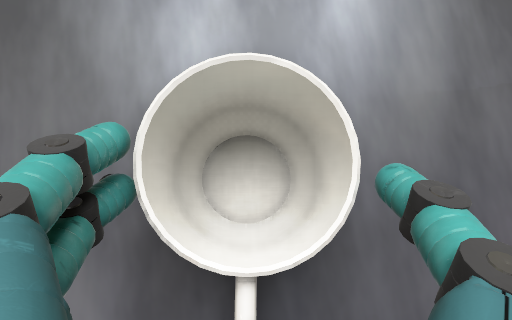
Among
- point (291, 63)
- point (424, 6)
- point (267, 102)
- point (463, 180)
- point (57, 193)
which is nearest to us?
point (57, 193)

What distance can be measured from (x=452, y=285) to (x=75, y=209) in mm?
116

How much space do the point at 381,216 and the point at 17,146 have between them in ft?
0.701

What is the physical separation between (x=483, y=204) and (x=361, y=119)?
8.7 cm

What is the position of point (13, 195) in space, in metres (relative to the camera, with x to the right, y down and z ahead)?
(-0.055, 0.008, 0.069)

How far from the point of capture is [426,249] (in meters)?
0.092

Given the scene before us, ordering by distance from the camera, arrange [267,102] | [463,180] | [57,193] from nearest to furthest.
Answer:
[57,193]
[267,102]
[463,180]

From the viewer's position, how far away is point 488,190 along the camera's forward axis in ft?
0.597

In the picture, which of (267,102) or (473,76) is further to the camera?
(473,76)

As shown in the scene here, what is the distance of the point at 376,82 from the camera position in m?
0.192

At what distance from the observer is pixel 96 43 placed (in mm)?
189

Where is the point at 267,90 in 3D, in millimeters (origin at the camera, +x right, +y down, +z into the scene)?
(5, -33, 143)

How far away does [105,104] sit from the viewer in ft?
0.597

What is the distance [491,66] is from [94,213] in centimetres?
24.1

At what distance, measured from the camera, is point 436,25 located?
201 mm

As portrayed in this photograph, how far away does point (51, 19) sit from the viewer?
190 millimetres

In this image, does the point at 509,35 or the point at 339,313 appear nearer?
the point at 339,313

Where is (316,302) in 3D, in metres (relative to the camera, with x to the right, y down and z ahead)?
(0.033, 0.078, 0.167)

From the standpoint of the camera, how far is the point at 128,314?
0.531 feet

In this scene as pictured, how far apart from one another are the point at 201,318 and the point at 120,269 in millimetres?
51

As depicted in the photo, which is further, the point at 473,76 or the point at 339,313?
the point at 473,76

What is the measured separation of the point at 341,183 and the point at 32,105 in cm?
18.1

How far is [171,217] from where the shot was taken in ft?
0.411
